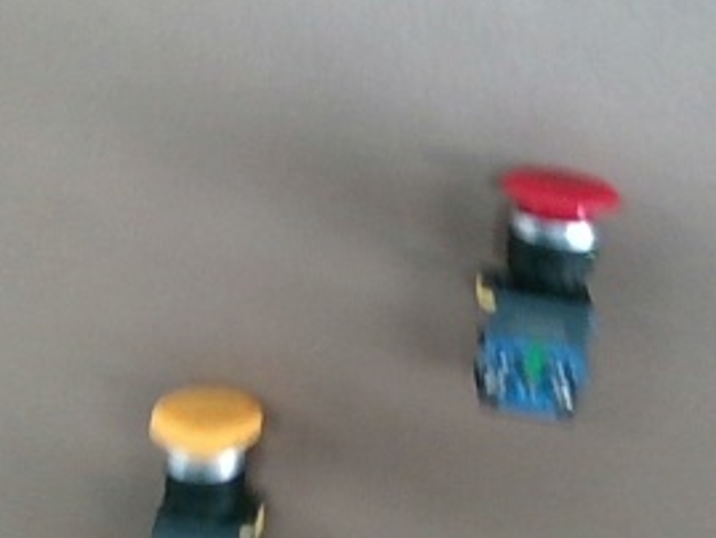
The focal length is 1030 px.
From the camera's view, which of the two is not the leftmost: the yellow-capped button at column 195, row 419 or the red-capped button at column 544, row 193?
[a] the red-capped button [b] the yellow-capped button
[a]
Of the red-capped button at column 544, row 193 or the yellow-capped button at column 195, row 419, which would a left-moving sweep hit last?
[a] the red-capped button [b] the yellow-capped button
[b]
